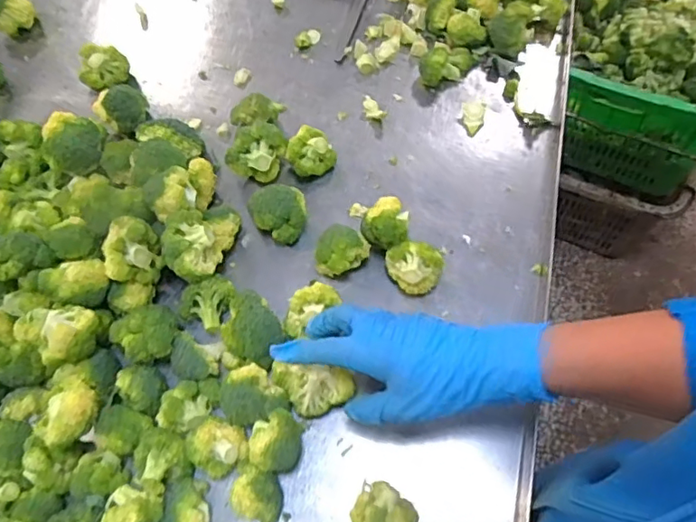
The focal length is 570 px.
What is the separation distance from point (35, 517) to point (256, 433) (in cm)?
18.6

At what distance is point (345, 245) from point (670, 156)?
82.4 centimetres

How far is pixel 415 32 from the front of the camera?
0.691 m

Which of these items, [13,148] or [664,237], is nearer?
[13,148]

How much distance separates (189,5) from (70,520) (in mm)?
633

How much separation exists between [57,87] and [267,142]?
30.6cm

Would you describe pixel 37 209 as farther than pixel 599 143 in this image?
No

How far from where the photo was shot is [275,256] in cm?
57.1

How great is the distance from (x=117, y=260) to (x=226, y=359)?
5.13 inches

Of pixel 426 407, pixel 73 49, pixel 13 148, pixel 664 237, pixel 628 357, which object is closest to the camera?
pixel 628 357

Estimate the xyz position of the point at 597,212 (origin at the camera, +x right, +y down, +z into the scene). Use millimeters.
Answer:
(550, -107, 1261)

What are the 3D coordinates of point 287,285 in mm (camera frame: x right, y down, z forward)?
(-58, 24, 553)

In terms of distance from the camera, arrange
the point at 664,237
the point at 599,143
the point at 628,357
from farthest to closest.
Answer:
the point at 664,237 → the point at 599,143 → the point at 628,357

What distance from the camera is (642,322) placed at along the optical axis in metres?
0.367

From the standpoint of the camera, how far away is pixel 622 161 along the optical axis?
44.46 inches

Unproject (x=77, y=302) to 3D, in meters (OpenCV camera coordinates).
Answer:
(-0.240, 0.036, 0.507)

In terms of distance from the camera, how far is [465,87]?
2.156 ft

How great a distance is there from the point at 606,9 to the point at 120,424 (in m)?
1.229

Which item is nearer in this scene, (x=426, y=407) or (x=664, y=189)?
(x=426, y=407)

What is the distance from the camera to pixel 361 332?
431 millimetres

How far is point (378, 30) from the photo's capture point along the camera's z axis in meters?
0.694

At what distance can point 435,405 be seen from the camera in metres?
0.396

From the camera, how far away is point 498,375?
0.381 m
